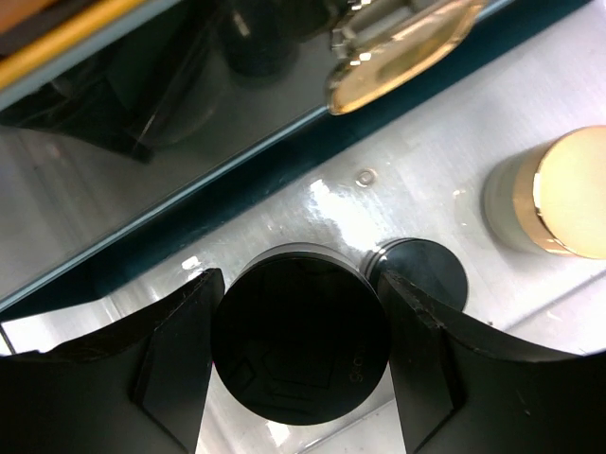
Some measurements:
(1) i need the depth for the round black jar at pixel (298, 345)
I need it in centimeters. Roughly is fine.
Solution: 11
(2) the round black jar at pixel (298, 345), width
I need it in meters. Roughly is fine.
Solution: 0.05
